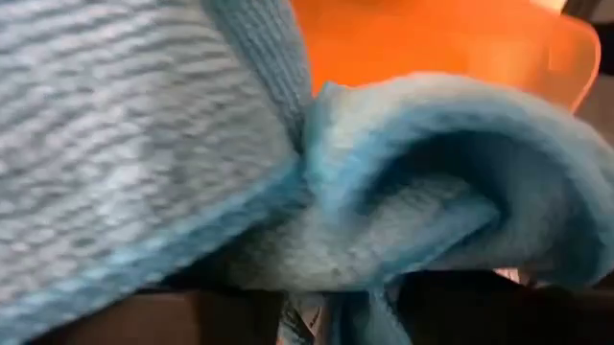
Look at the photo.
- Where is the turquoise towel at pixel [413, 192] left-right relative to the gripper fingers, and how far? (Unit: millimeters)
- Just about 13 mm right.
